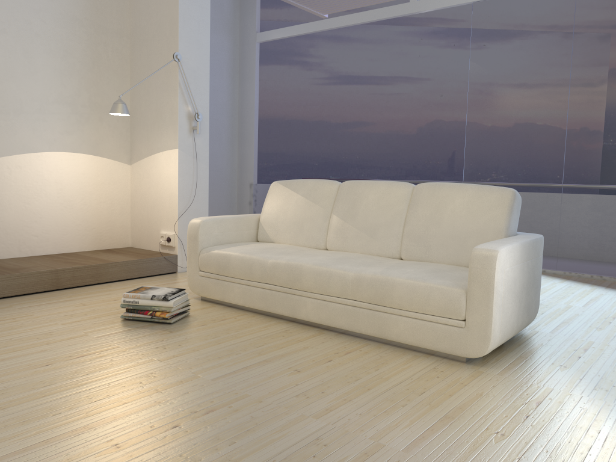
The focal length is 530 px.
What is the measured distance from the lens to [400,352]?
2677mm

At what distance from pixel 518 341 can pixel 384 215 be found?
1.09 metres

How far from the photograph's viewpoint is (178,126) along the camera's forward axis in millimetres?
4597

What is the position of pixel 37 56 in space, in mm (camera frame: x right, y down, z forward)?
(-2187, -1413, 4314)

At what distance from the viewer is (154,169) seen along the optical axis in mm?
4834

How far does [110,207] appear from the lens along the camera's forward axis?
16.2 feet

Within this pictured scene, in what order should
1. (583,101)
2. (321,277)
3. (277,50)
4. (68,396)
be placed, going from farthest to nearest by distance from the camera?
(277,50) → (583,101) → (321,277) → (68,396)

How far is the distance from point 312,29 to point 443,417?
5.89 m

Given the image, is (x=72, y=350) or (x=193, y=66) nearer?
(x=72, y=350)

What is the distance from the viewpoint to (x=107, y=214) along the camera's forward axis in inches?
194

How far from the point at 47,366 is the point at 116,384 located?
41 centimetres

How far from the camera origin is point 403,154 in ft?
36.2

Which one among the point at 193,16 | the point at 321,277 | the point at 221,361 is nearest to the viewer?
the point at 221,361

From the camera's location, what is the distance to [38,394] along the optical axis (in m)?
2.06

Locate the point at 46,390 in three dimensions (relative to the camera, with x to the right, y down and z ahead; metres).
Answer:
(-1.03, 0.63, 2.09)

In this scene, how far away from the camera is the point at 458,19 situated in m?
11.2

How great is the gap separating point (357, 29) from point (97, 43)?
7.12m

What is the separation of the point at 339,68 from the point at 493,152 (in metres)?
5.99

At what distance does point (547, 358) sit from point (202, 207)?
127 inches

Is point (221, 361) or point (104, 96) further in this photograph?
point (104, 96)

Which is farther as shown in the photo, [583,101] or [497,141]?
[497,141]

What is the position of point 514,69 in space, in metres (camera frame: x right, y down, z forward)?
(2.07, -1.62, 5.35)

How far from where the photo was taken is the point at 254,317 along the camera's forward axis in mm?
3271
